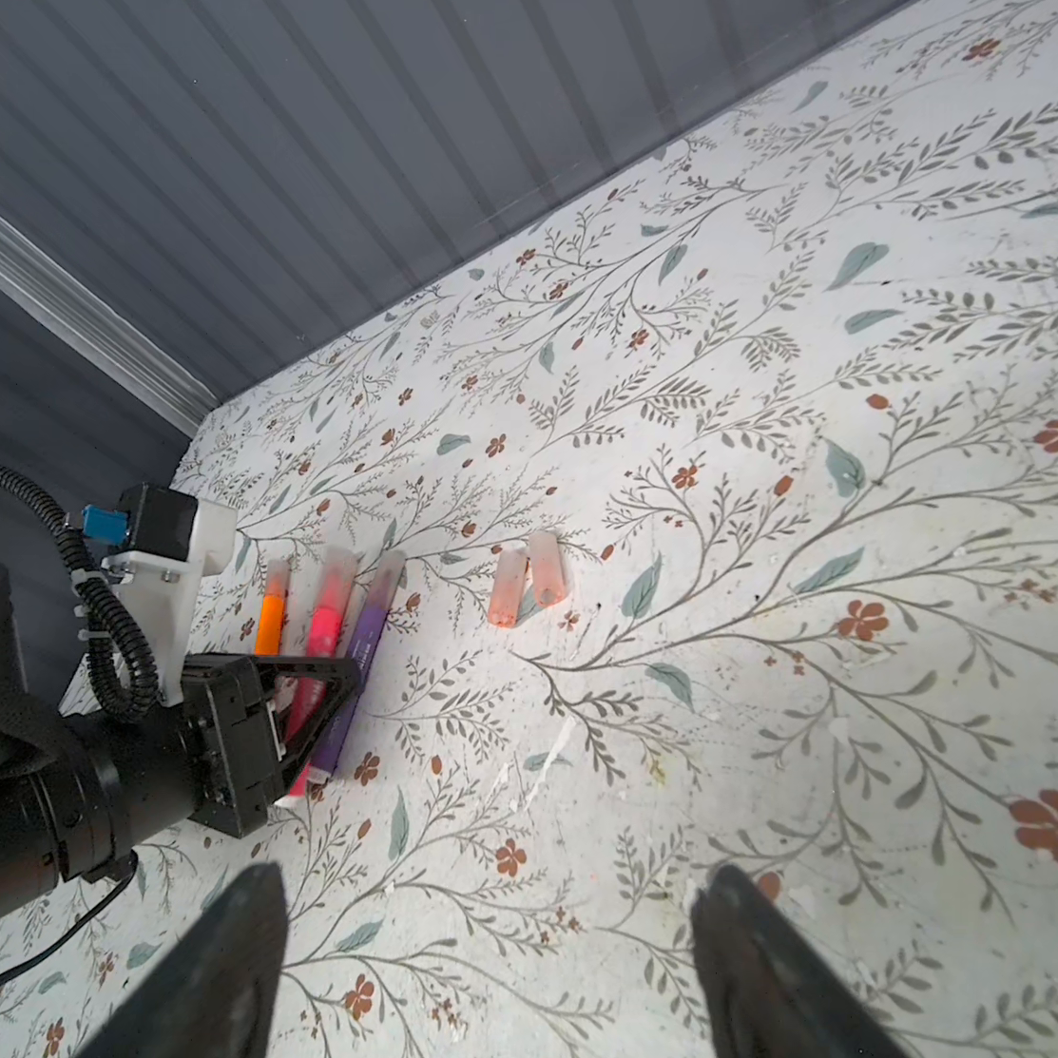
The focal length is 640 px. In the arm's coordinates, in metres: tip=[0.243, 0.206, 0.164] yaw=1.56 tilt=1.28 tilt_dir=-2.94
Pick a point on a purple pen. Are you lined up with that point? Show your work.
Purple pen: at (370, 624)
Going straight down, the gripper lands at: (786, 1030)
Error right in the picture ~ -0.179 m
Error up in the picture ~ 0.199 m
Picture right, in the arm's axes = (cos(yaw), sin(yaw)) = (cos(1.56), sin(1.56)) = (0.011, 1.000)
Picture up, in the arm's axes = (-sin(yaw), cos(yaw)) = (-1.000, 0.011)
Move = error right * picture right + error up * picture up = -0.179 * (0.011, 1.000) + 0.199 * (-1.000, 0.011) = (-0.201, -0.177) m
Goal = tip + move = (0.243, 0.206) + (-0.201, -0.177) = (0.042, 0.029) m
Distance to move = sqrt((-0.201)**2 + (-0.177)**2) = 0.268 m
Lined up (within 0.02 m)? 0.268 >= 0.02, so no
